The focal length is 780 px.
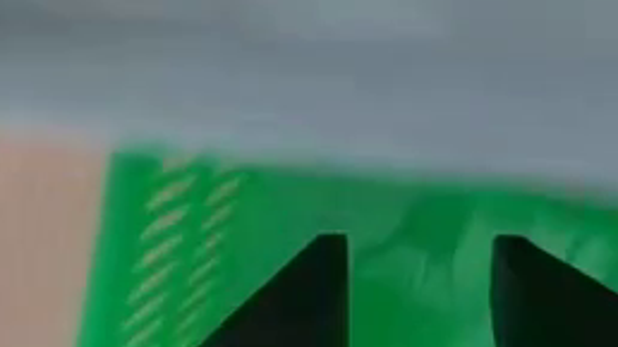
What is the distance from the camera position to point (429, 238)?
0.172 metres

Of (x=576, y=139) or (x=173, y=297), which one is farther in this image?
(x=173, y=297)

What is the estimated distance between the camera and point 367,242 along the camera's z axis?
176mm

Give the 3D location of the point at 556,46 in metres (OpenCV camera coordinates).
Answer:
(0.052, -0.027, 0.156)

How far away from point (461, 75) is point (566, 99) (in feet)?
0.074

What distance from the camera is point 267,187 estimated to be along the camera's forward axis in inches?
7.01

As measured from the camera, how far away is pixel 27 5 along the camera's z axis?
0.183 metres

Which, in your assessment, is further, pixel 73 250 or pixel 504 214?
pixel 73 250

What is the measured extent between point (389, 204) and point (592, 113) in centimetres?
4.8

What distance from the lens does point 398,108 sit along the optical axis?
0.166m

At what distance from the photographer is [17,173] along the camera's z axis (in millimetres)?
195

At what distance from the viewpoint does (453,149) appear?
0.166m

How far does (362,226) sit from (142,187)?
53mm

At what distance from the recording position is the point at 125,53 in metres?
0.179

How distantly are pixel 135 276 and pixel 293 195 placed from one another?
4.6 centimetres

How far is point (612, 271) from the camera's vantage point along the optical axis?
162mm

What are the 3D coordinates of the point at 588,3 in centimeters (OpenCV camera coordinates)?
(5.7, -3.5, 15.3)

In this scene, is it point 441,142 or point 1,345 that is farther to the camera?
point 1,345

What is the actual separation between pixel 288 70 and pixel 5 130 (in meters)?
0.074

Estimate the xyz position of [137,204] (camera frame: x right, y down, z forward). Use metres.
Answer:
(-0.040, 0.007, 0.185)
